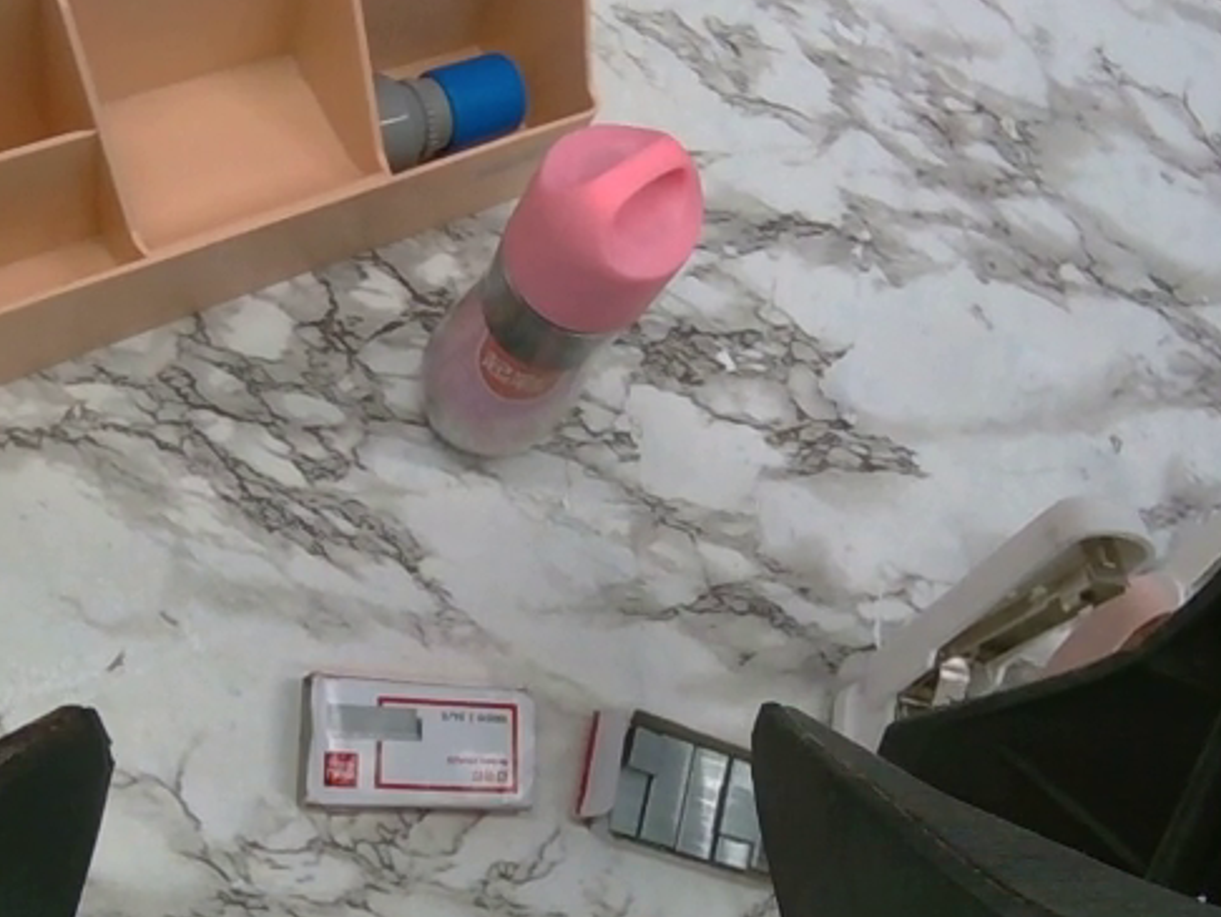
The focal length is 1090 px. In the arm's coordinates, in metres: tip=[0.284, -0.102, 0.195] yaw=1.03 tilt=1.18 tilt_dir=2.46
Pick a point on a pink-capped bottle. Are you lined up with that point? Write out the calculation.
Pink-capped bottle: pixel (599, 242)
Where the gripper would land if lowered vertically: (258, 830)
Offset right in the image ~ 0.054 m
Offset up in the image ~ 0.122 m
Image right, in the arm's axes = (cos(yaw), sin(yaw)) = (cos(1.03), sin(1.03)) = (0.515, 0.857)
Image up, in the arm's axes = (-sin(yaw), cos(yaw)) = (-0.857, 0.515)
Move = offset right * image right + offset up * image up = 0.054 * (0.515, 0.857) + 0.122 * (-0.857, 0.515) = (-0.077, 0.109) m
Target = tip + move = (0.284, -0.102) + (-0.077, 0.109) = (0.207, 0.007) m
Distance to move = sqrt((-0.077)**2 + 0.109**2) = 0.133 m
Lined up (within 0.02 m)? 0.133 >= 0.02, so no
